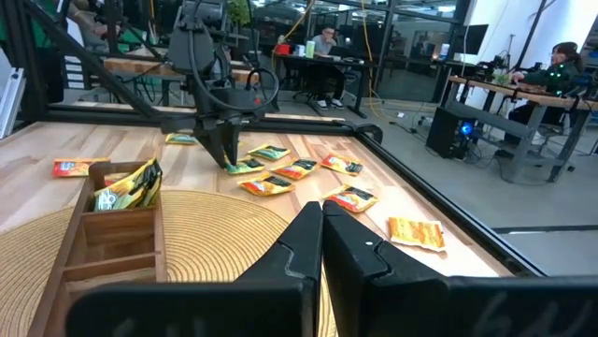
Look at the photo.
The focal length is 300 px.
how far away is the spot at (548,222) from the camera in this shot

The camera depth at the spot at (548,222) is 222 cm.

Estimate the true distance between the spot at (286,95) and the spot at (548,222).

Taking depth into account, the spot at (286,95) and the spot at (548,222) are 332 cm apart.

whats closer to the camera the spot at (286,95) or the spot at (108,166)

Looking at the spot at (286,95) and the spot at (108,166), the camera sits closer to the spot at (108,166).

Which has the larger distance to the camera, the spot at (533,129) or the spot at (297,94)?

Of the pair the spot at (533,129) and the spot at (297,94), the one farther out is the spot at (297,94).

